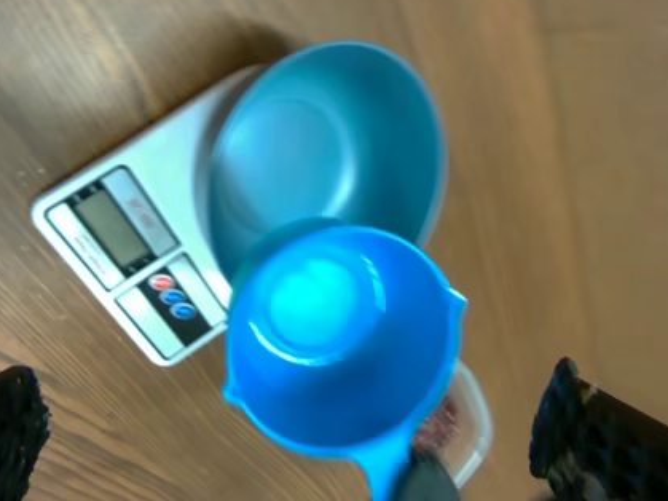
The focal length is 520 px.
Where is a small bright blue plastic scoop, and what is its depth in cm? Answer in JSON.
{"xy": [348, 308], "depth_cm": 20.9}
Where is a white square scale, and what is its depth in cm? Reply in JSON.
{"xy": [117, 219], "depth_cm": 31.9}
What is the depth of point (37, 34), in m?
0.285
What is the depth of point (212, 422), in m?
0.427
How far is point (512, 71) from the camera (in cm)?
51.4
